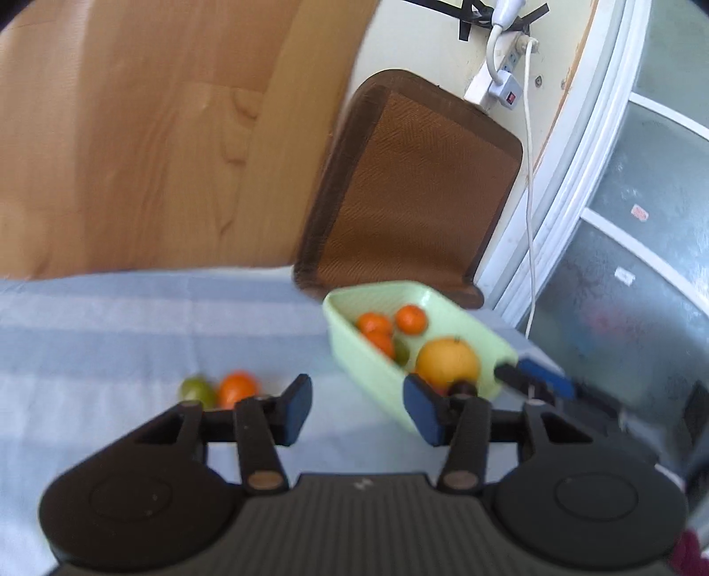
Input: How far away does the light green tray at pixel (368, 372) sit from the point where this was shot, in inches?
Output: Its depth is about 11.0 in.
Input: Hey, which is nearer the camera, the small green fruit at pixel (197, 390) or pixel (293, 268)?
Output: That would be the small green fruit at pixel (197, 390).
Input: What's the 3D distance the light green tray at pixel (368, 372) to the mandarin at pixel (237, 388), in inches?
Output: It comes to 4.4 in.
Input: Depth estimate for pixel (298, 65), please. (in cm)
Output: Roughly 28.3 cm from the viewpoint.
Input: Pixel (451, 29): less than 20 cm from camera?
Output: Nope.
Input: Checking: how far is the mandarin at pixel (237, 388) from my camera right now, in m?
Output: It's 0.216 m away.
